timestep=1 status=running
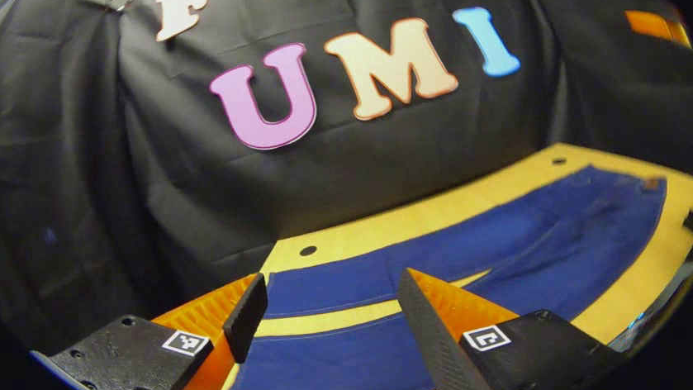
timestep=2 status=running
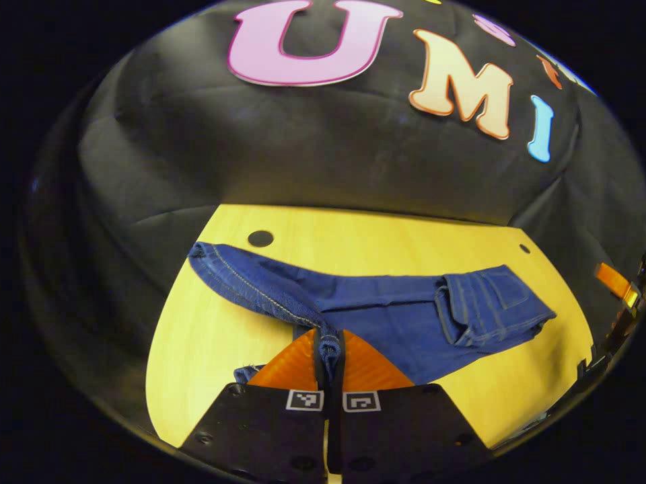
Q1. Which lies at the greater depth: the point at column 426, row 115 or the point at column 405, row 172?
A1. The point at column 405, row 172.

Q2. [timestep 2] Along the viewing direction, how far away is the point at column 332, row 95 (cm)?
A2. 31.8 cm.

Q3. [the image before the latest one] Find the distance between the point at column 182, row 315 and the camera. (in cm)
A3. 9.1 cm.

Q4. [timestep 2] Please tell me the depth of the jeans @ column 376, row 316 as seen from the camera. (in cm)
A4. 30.6 cm.

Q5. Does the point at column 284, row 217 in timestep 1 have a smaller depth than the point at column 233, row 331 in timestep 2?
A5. No.

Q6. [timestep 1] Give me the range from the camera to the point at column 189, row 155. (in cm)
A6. 72.9 cm.

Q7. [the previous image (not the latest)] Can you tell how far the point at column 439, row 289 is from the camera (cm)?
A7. 12.5 cm.

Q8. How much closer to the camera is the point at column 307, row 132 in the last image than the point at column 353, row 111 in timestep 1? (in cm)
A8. 32.8 cm.

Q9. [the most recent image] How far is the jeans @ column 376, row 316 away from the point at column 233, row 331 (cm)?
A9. 21.5 cm.

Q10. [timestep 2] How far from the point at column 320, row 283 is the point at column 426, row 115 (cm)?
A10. 44.2 cm.

